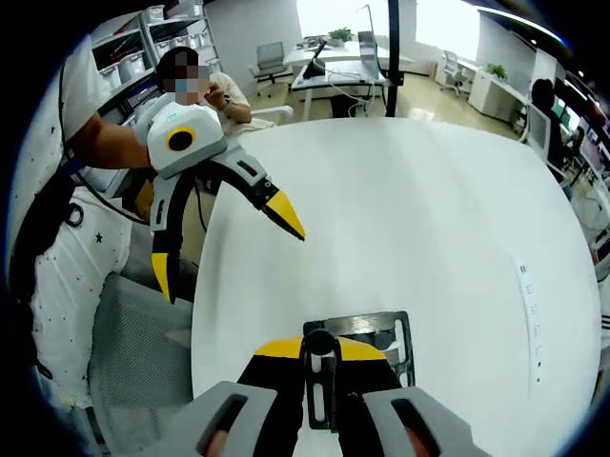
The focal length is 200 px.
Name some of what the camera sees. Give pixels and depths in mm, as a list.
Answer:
- dark rubber stopper (319, 344): 116 mm

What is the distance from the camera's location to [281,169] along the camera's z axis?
1.325 feet

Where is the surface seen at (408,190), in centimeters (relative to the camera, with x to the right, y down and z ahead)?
(17.5, -9.1, 33.9)

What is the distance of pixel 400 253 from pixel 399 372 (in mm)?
172

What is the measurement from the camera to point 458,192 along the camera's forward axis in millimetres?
324

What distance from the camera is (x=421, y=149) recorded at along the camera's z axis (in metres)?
0.395

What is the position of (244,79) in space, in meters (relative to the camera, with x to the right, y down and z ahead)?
(-1.145, -2.666, 2.424)

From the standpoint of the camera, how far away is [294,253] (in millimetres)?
306

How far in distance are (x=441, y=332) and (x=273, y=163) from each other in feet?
1.470

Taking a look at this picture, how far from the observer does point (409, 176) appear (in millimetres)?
356

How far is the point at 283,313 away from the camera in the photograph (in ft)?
0.864

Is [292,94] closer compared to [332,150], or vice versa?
[332,150]

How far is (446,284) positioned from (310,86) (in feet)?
1.860

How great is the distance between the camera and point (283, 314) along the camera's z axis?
10.35 inches

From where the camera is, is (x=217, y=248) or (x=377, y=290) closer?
(x=377, y=290)

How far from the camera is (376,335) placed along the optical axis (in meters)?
0.181

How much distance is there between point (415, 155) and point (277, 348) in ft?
1.494

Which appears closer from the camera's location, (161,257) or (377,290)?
(161,257)
